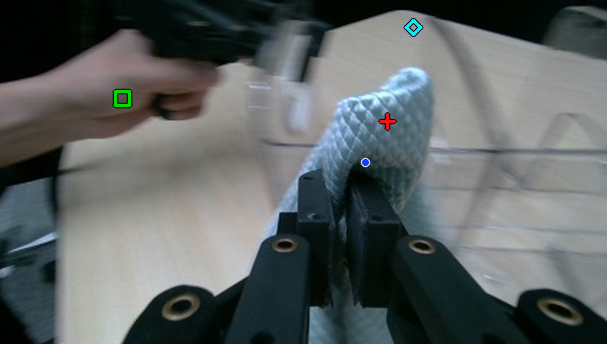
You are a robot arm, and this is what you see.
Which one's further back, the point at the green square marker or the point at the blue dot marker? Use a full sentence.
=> Comparing the point at the green square marker with the point at the blue dot marker, the object at greater depth is the point at the green square marker.
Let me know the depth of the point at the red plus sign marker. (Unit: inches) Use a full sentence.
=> In camera coordinates, the point at the red plus sign marker has a depth of 3 inches.
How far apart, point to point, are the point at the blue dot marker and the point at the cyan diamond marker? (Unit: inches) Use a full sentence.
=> As the crow flies, the point at the blue dot marker to the point at the cyan diamond marker is 21 inches.
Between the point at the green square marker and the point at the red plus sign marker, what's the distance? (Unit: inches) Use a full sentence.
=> Going straight from the point at the green square marker to the point at the red plus sign marker covers 8 inches.
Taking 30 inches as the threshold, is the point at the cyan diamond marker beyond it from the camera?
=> Nope.
